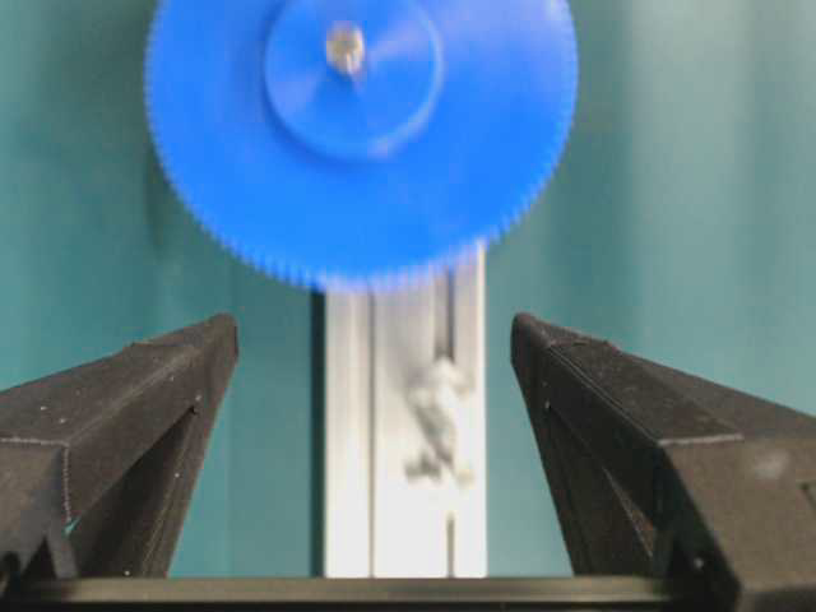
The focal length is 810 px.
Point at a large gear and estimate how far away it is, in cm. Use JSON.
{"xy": [361, 168], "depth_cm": 28.4}
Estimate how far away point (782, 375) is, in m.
0.314
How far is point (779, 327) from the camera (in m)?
0.316
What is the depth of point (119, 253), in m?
0.347
